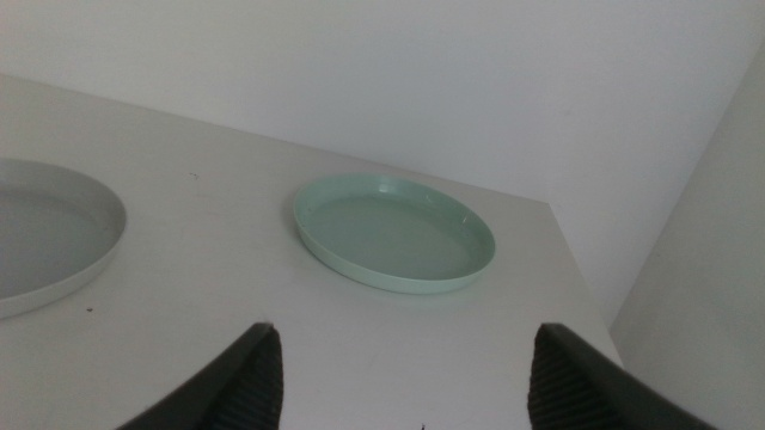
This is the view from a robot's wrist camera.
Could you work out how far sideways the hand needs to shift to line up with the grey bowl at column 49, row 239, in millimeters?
Maybe 244 mm to the left.

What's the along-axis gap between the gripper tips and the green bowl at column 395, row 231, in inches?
Approx. 14.9 in.

